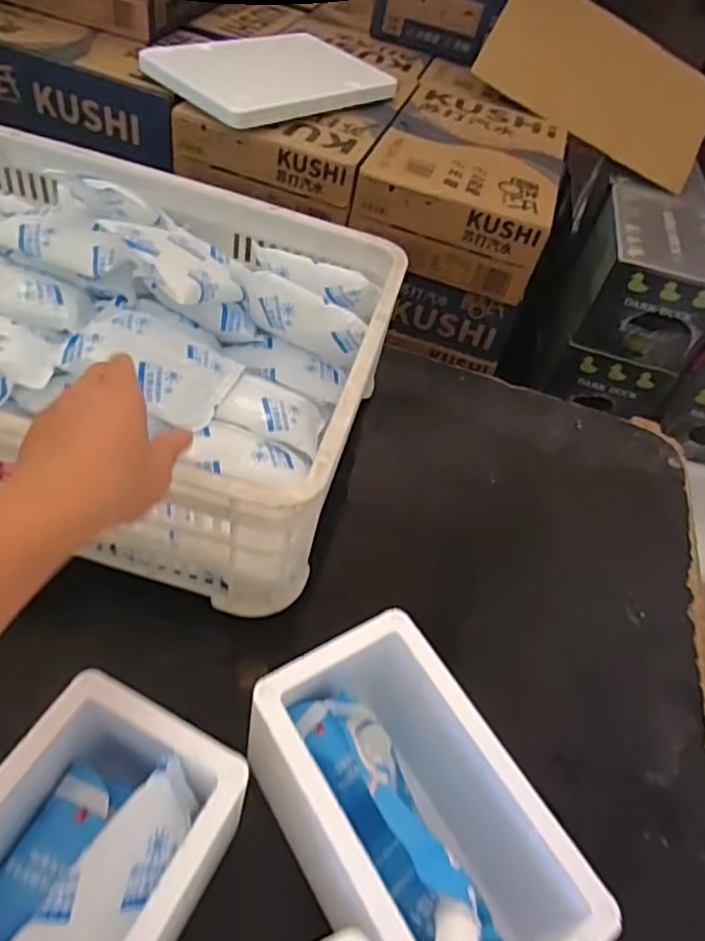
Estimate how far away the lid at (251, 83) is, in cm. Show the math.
Opposite edges: (139, 53), (396, 91)
True size ≈ 38.1 cm
Size in the image = √((396 - 139)² + (91 - 53)²) = 260 px
Focal length ≈ 630 px
Depth = focal length · true size / size in the image = 630 · 38.1 / 260 = 92.3 cm
